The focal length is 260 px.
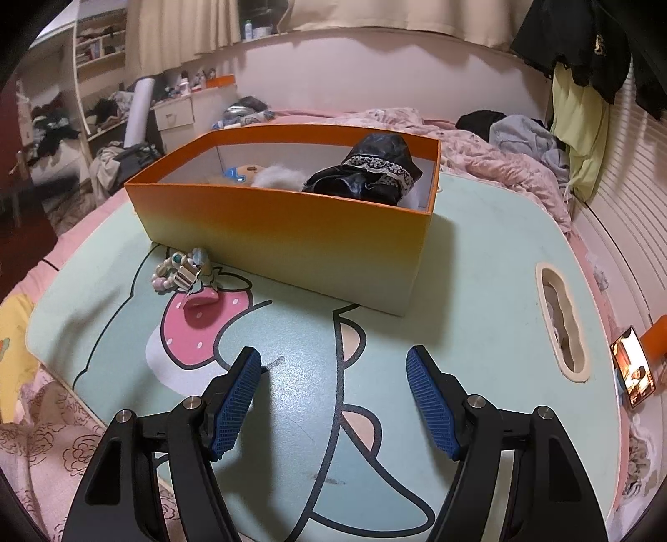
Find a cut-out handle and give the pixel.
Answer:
(561,325)

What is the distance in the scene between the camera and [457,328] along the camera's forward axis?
142 millimetres

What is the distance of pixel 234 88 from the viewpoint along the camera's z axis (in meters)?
1.25

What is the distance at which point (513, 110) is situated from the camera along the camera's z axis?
0.85 m

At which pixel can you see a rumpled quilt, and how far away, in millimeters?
(480, 146), 823 millimeters

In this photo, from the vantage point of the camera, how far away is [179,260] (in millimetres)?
168

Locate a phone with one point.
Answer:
(634,367)

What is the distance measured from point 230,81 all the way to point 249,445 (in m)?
1.90

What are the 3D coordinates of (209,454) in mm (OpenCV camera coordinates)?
(-39, 54, 61)

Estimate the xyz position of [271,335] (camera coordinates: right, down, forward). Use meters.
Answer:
(-0.035, 0.030, 0.143)

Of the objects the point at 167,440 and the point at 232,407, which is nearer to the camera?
the point at 167,440

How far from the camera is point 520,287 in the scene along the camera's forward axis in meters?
0.16

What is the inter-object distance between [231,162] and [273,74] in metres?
1.48

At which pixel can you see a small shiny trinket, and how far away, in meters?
[179,271], 0.155 meters

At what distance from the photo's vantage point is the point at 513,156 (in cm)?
75.9

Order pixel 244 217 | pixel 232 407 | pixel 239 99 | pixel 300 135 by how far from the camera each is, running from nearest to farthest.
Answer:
pixel 232 407, pixel 244 217, pixel 300 135, pixel 239 99

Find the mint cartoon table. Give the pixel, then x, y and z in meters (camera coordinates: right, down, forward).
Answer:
[480,259], at (0.117, -0.019, 0.181)

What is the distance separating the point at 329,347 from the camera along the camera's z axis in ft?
0.45

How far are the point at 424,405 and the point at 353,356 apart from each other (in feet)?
0.16

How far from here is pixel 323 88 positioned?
1166 mm

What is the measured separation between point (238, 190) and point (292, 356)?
0.306 ft

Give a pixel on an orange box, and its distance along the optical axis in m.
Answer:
(288, 221), 0.125 m

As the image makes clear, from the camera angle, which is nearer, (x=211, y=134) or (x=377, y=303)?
(x=377, y=303)
